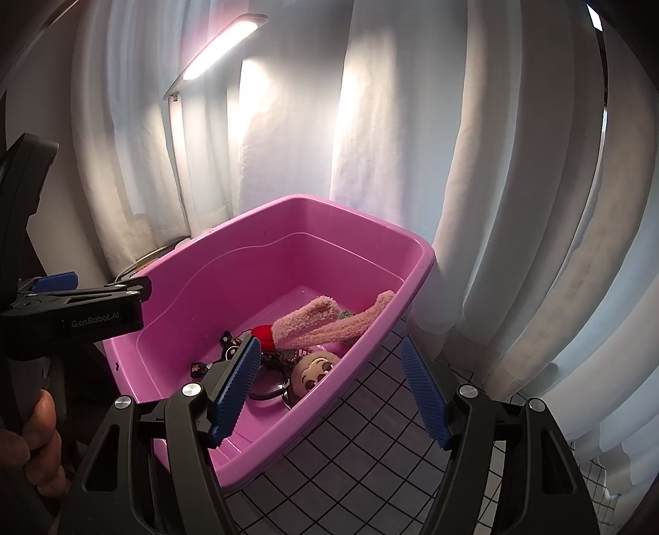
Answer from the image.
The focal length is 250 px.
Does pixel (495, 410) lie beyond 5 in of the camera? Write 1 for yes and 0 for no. 0
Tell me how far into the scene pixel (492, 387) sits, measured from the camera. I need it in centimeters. Approximately 31.7 cm
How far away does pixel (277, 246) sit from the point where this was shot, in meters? Approximately 0.406 m
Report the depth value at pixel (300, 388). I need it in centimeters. Approximately 30.7 cm
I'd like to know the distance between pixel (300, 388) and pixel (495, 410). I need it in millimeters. Approximately 279 mm
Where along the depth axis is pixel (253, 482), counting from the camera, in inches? Approximately 9.2 in
